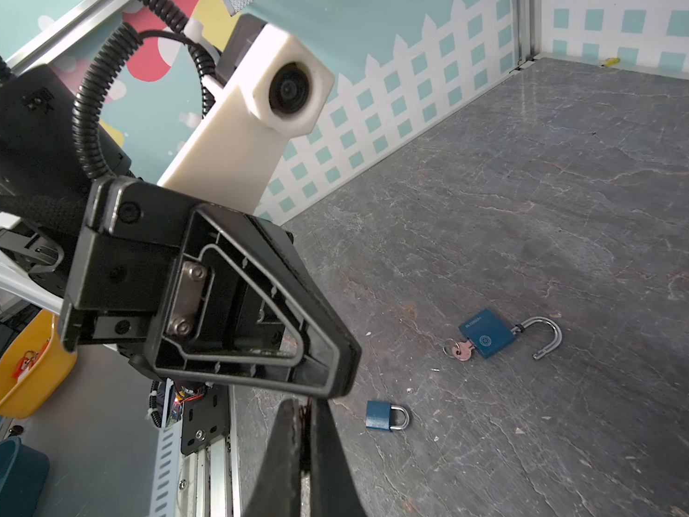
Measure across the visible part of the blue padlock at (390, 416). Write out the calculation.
True size ~ 4.3 cm
Edges: (366, 414), (409, 418)
Apparent size = sqrt((409 - 366)**2 + (418 - 414)**2) = 43 px
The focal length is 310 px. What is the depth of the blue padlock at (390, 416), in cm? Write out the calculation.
Depth = focal length * true size / apparent size = 310 * 4.3 / 43 = 31.0 cm
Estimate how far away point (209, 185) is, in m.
0.136
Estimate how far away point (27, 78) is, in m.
0.145
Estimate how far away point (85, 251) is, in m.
0.114
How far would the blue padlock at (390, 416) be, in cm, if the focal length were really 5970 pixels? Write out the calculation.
Depth = focal length * true size / apparent size = 5970 * 4.3 / 43 = 597.0 cm
